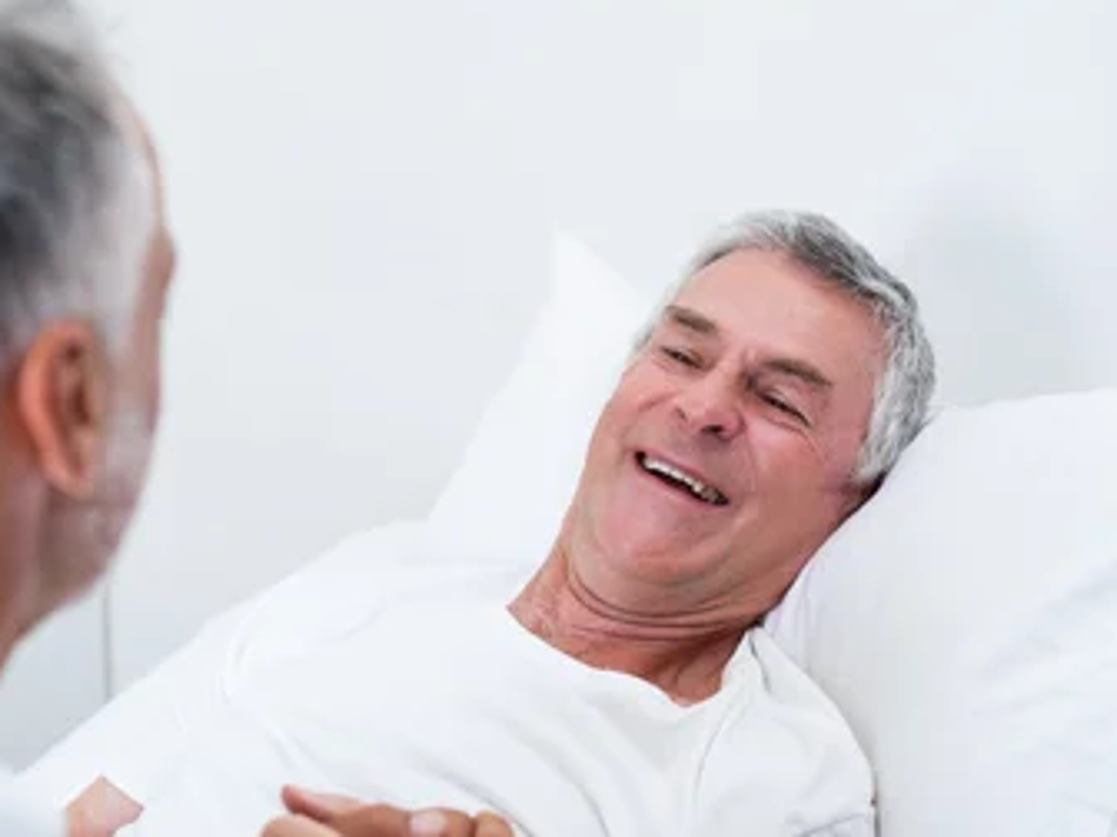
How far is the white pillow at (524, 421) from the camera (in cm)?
183.4
